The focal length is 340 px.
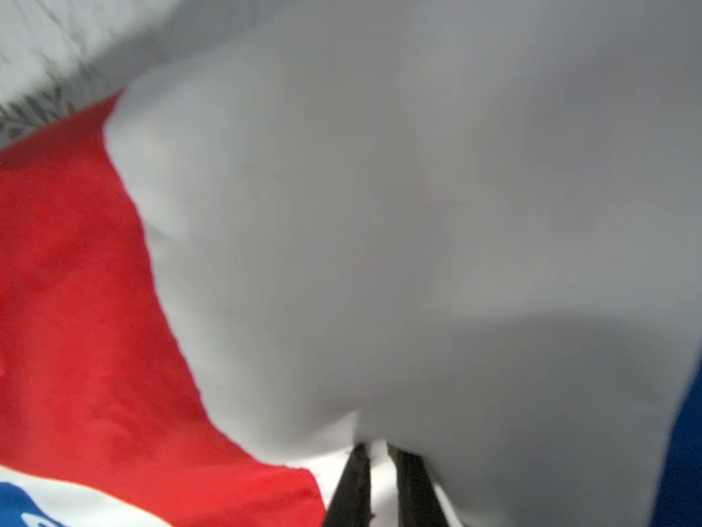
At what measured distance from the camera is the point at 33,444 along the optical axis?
0.118 meters

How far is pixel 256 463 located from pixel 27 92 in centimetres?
11.2

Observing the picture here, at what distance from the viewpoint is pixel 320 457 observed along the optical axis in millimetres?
107

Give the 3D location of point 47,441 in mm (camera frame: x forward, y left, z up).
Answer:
(115, 93, -52)

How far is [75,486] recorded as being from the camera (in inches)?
5.04

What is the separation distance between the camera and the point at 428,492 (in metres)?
0.074

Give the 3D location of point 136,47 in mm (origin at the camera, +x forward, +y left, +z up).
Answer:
(80, 45, 43)

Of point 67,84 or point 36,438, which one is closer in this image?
point 67,84

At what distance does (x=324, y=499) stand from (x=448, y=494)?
0.140ft

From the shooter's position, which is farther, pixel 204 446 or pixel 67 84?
pixel 204 446

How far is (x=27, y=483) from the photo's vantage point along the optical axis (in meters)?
0.134

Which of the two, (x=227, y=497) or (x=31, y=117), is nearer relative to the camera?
(x=31, y=117)

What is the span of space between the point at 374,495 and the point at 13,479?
13.3cm

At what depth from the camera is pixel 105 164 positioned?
0.089 meters

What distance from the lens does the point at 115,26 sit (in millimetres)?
80

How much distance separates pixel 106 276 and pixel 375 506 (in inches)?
3.67

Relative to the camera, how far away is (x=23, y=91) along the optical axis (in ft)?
0.306

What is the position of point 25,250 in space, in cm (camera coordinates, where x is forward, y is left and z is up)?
(9.4, 8.0, 0.3)

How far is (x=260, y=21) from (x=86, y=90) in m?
0.046

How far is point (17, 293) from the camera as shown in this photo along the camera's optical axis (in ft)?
0.315

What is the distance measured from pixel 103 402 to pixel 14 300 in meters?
0.033
